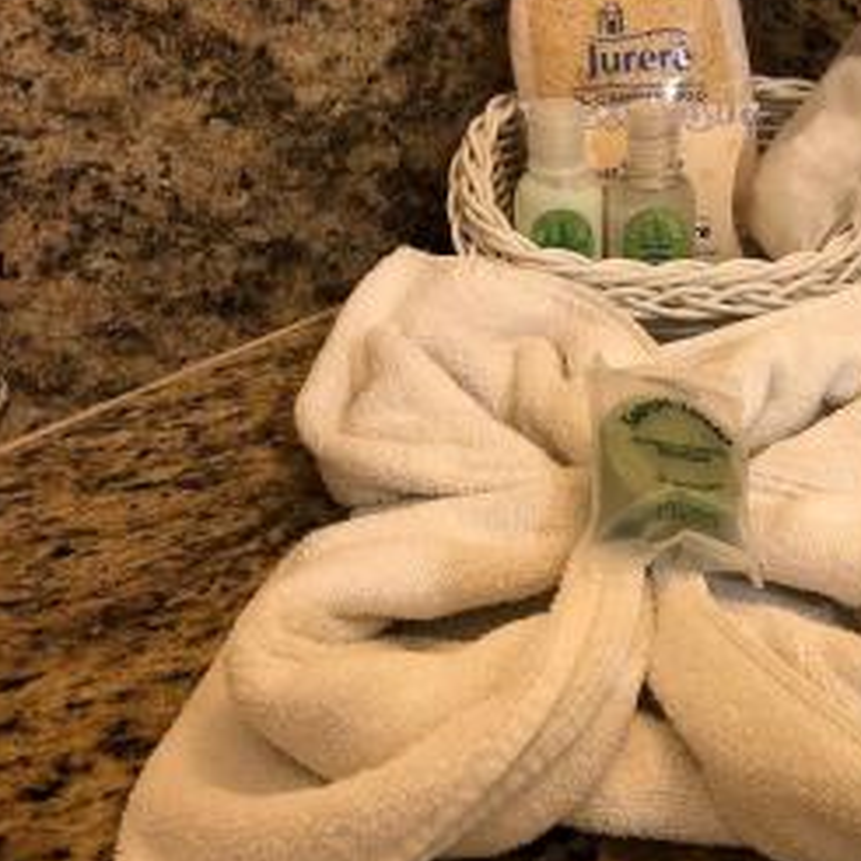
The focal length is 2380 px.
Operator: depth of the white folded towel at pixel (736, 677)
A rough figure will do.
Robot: 76 cm
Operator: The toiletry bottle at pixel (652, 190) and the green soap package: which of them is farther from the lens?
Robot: the toiletry bottle
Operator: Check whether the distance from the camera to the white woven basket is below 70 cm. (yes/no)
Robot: no
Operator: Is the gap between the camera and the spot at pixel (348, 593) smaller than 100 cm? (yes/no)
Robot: yes
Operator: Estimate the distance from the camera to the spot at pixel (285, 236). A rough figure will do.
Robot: 109 cm
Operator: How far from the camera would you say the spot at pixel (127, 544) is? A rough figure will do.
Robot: 94 cm
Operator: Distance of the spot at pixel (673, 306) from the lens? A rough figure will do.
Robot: 99 cm
